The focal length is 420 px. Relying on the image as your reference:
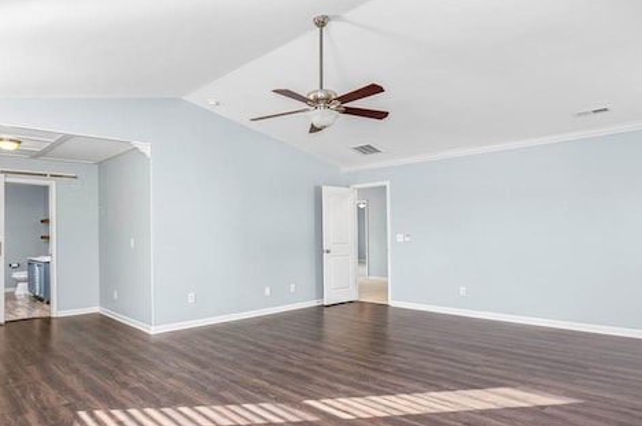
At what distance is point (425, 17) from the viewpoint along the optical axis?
3.44 m

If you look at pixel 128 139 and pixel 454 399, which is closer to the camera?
pixel 454 399

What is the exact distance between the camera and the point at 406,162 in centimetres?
708

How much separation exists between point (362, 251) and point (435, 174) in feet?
24.5

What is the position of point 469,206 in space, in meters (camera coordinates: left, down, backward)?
(-2.27, -0.10, -6.31)

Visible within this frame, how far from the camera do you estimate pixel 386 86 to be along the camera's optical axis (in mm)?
4678

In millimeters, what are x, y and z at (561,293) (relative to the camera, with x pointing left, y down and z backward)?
(-3161, 1066, -5364)

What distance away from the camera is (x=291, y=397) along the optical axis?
10.5 ft

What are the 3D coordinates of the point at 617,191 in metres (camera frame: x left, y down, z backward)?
(-3.61, -0.26, -4.99)

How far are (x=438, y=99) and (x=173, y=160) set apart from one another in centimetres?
351

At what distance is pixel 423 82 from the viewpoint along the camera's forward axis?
179 inches

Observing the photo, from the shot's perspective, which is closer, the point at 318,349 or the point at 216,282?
the point at 318,349

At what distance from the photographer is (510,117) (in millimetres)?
5091

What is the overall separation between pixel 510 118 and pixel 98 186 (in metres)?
6.41

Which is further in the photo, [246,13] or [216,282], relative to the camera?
[216,282]

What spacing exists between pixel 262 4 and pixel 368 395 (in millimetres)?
3089

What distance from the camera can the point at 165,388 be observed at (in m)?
3.49

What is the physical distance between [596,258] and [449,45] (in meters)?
3.34

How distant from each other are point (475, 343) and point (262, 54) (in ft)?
12.9

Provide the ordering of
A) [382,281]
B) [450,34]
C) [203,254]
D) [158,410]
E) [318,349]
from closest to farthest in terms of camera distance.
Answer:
[158,410] → [450,34] → [318,349] → [203,254] → [382,281]

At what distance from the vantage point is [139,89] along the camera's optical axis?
16.2ft

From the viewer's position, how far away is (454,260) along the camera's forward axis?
21.1 feet

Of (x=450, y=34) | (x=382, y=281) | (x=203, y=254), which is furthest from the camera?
(x=382, y=281)
